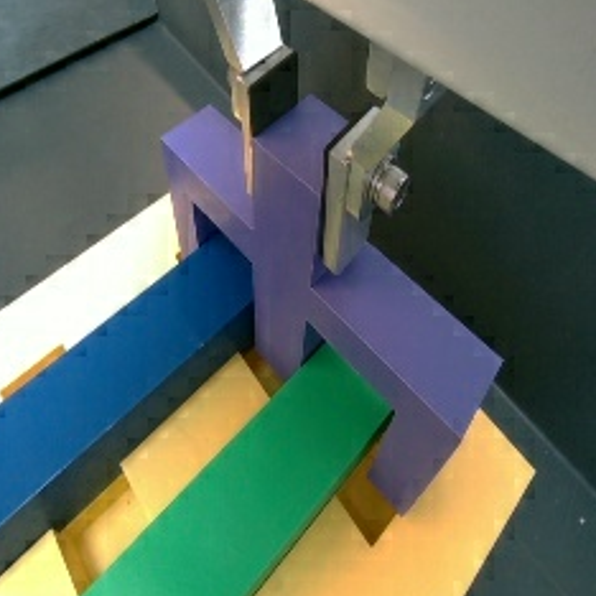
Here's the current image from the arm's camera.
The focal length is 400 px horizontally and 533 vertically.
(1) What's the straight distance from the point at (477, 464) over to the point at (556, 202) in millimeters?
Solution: 116mm.
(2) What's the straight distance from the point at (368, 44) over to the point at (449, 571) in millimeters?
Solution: 232mm.
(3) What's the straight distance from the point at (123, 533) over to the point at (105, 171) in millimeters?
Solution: 231mm.
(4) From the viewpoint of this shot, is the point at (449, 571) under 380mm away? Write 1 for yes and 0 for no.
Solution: 1
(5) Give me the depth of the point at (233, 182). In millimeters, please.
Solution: 170mm.
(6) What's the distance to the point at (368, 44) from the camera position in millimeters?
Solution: 261mm.
